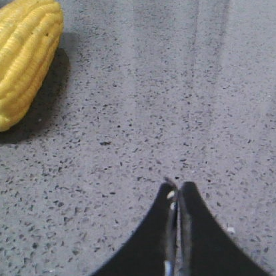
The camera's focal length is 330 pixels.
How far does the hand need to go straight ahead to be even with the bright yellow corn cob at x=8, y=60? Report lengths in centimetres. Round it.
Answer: 9 cm or so.
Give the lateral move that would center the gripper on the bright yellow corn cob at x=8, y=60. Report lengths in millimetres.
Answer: Should be 95 mm to the left.
